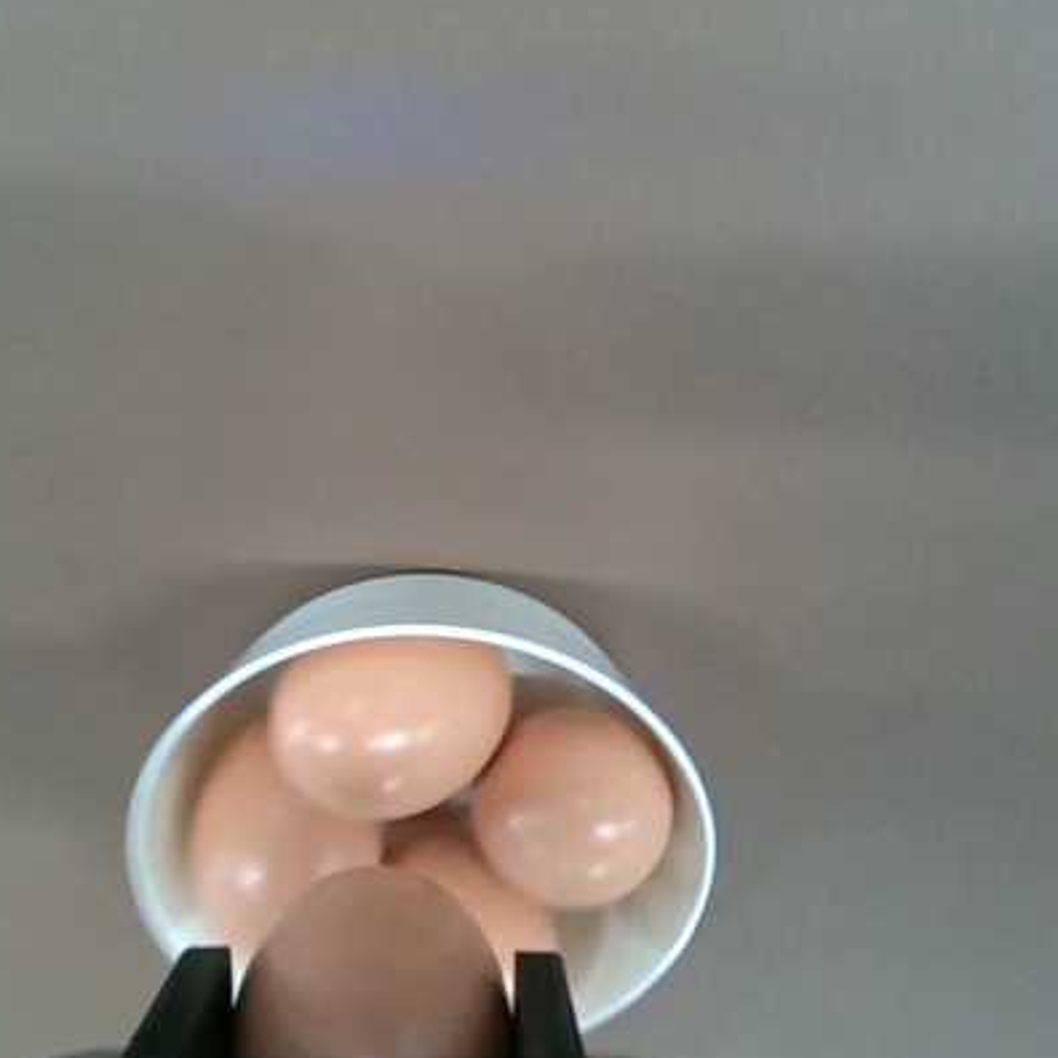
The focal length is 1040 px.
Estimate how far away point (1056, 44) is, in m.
0.177
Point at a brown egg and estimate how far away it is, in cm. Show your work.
Location: (388, 722)
Opposite edges: (271, 728), (503, 728)
Apparent size = 503 - 271 = 232 px
True size: about 4.6 cm
Distance from the camera = focal length * true size / apparent size = 1040 * 4.6 / 232 = 20.6 cm
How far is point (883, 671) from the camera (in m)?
0.238
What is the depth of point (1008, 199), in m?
0.189
